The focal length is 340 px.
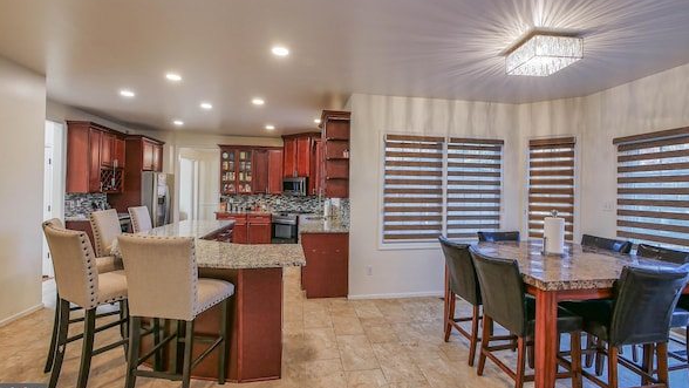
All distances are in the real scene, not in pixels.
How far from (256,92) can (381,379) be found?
3.33 metres

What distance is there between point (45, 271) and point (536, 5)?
661 centimetres

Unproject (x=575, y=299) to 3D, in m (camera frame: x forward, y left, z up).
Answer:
(1.93, -1.34, -0.61)

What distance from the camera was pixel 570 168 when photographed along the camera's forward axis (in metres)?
4.11

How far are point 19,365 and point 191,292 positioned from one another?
1.75 metres

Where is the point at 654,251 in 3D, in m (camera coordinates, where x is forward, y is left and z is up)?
(2.63, -2.45, -0.45)

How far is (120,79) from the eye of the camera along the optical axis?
12.2 feet

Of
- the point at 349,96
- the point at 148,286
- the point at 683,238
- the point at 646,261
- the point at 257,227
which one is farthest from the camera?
the point at 257,227

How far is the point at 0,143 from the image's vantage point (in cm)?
323

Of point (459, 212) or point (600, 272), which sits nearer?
point (600, 272)

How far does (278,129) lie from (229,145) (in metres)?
1.23

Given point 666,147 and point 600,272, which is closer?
point 600,272

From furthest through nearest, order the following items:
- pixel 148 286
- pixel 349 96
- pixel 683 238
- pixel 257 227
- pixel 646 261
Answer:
pixel 257 227
pixel 349 96
pixel 683 238
pixel 646 261
pixel 148 286

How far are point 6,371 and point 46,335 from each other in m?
0.62

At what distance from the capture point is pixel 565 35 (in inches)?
96.9

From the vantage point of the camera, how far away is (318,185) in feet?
20.8

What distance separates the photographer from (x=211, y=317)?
2349 millimetres

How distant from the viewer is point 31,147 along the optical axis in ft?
11.7

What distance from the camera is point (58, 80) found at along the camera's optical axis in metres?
3.81

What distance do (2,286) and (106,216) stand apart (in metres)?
1.21

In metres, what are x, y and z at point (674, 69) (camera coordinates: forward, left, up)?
(3.07, -3.04, 1.14)

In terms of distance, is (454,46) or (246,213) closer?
(454,46)

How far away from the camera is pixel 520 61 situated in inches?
102
